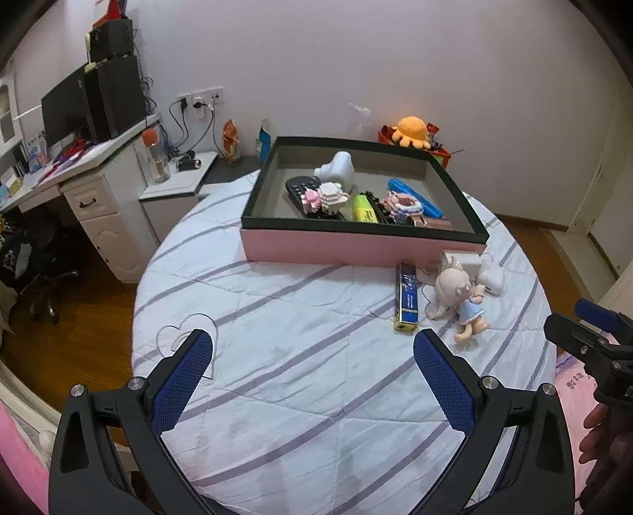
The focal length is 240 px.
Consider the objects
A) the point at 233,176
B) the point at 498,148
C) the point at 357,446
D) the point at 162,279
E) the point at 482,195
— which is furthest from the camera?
the point at 482,195

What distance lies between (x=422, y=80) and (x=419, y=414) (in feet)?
4.369

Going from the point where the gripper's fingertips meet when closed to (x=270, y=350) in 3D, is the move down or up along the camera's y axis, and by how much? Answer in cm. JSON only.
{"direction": "down", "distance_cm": 4.3}

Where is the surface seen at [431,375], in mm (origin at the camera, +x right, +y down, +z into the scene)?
(52, 49, 87)

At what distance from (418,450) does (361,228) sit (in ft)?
0.690

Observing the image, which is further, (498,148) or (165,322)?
(498,148)

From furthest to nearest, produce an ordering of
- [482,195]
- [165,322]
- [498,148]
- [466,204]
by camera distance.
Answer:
[482,195], [498,148], [466,204], [165,322]

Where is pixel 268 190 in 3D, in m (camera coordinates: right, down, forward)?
(-0.062, -0.104, 0.350)

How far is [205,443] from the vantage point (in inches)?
5.47

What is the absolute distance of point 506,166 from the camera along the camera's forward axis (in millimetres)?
1195

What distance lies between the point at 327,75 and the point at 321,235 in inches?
41.38

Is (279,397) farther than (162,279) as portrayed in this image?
No

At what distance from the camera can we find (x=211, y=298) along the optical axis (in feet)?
0.762

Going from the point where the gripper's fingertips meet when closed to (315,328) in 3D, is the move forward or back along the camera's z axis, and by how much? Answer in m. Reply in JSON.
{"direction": "forward", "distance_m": 0.086}

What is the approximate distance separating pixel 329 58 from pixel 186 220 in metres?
1.028

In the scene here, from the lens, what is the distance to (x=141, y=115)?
80.1 centimetres

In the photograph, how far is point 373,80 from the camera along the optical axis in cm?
89.9

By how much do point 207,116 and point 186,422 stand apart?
1.252m

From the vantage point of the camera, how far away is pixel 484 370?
178 millimetres

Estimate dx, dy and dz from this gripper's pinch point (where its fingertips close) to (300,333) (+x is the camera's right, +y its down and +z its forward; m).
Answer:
(-0.009, 0.031, 0.082)

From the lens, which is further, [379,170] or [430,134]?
[430,134]

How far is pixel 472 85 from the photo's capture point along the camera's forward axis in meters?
0.840

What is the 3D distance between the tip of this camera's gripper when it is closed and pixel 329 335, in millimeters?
90

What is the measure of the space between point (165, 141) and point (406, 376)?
55.24 inches

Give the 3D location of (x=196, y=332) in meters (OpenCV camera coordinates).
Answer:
(-0.053, 0.033, 0.101)

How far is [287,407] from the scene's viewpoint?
0.547 feet

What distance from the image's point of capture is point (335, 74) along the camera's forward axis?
88.1cm
